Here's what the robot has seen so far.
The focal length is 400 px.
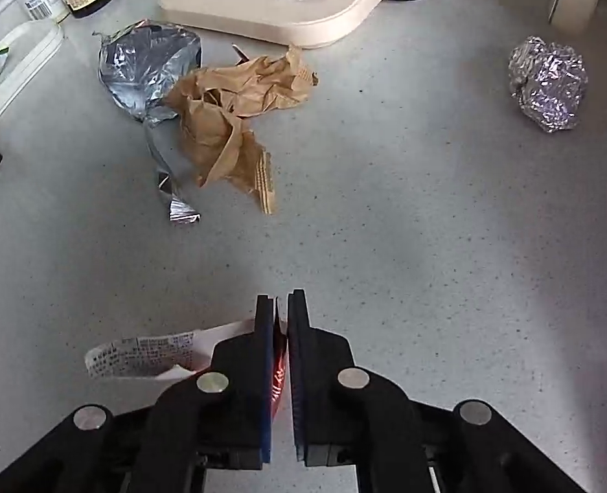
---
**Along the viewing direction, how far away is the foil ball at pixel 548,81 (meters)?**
0.149 m.

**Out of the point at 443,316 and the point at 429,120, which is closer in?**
The point at 443,316.

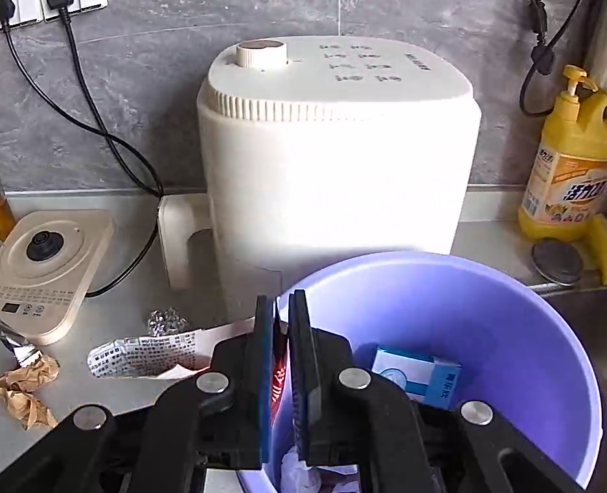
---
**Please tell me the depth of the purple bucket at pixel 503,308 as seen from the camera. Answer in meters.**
0.231 m.

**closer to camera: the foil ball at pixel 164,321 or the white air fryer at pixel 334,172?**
The white air fryer.

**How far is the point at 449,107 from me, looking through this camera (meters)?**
0.217 m.

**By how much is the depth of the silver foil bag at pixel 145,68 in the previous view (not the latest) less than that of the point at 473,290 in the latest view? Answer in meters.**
0.059 m.

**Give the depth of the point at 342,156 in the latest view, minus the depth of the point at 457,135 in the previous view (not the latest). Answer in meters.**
0.040 m.

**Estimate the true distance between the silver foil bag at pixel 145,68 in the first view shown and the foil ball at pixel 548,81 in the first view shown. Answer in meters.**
0.202 m.

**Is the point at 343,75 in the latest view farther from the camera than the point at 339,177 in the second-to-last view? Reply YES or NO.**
YES.

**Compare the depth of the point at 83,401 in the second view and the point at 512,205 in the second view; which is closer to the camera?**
The point at 83,401 in the second view.

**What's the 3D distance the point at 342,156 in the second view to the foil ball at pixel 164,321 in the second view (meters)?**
0.239 m.

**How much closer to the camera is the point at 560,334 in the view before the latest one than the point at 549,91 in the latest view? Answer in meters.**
0.277 m.

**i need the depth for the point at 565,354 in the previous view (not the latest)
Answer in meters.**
0.129 m.

